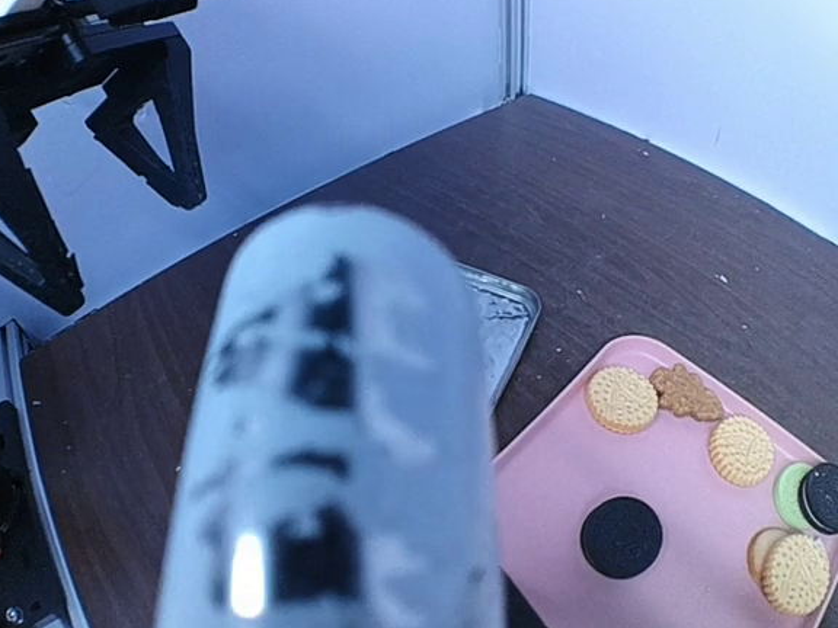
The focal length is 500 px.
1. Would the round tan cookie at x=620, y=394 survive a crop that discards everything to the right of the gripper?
No.
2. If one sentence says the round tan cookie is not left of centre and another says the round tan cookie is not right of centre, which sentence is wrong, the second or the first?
The second.
